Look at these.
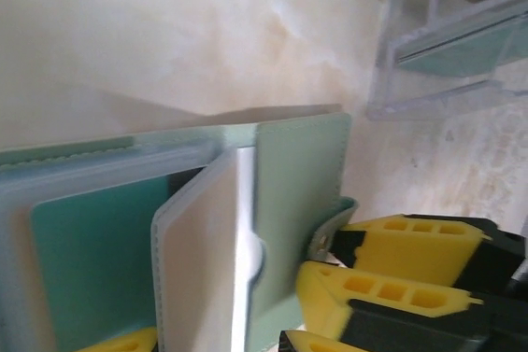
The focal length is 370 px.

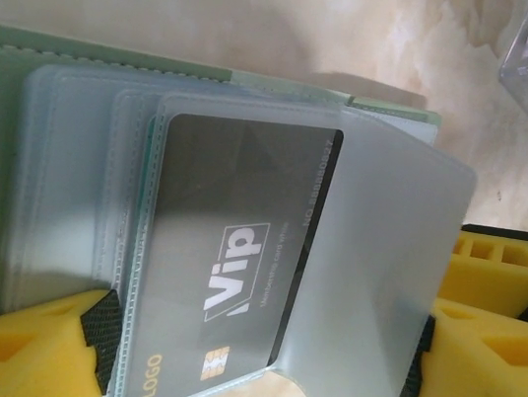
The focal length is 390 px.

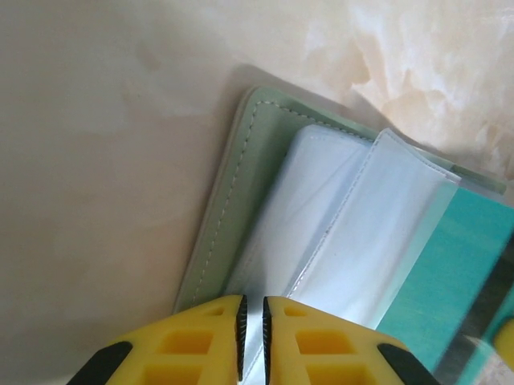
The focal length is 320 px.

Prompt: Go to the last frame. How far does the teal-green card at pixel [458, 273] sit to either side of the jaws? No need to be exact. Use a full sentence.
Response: Measured sideways from the fingers, the position of the teal-green card at pixel [458, 273] is 84 mm to the right.

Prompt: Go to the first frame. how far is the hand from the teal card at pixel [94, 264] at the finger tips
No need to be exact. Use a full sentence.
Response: The teal card at pixel [94, 264] is located 40 mm from the end effector's fingertips.

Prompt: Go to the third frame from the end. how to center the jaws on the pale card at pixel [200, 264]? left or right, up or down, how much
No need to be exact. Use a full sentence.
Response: The planar move that aligns the end effector with the pale card at pixel [200, 264] is 7 mm to the left and 17 mm up.

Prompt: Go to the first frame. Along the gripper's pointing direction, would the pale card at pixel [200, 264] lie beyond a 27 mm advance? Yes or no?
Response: No.

